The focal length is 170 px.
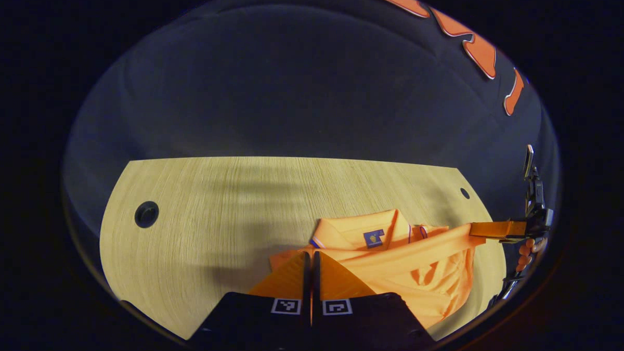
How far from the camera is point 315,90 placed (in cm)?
20.9

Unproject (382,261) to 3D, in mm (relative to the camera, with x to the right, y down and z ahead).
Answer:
(91, 124, 172)

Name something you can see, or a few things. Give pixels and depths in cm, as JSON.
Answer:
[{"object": "orange polo shirt", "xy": [426, 263], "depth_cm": 17.1}, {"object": "collar", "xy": [366, 234], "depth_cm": 23.6}, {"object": "wooden table", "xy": [213, 200], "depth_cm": 23.0}]

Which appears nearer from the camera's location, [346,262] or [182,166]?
[346,262]

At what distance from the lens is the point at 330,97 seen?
0.223 m

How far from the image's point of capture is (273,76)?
7.13 inches

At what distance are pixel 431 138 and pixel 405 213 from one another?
0.222 m

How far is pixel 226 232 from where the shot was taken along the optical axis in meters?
0.196

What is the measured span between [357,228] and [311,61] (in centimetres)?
27.9

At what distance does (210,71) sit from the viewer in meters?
0.149

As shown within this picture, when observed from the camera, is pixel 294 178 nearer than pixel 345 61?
No

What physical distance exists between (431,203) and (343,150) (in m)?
0.263

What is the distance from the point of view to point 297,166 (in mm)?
330

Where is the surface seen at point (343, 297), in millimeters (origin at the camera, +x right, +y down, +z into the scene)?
(17, 75, 66)

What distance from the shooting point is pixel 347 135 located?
0.304 metres

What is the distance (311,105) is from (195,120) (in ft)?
0.636

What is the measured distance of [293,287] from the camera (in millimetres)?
78

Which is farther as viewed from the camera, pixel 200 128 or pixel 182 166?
pixel 182 166
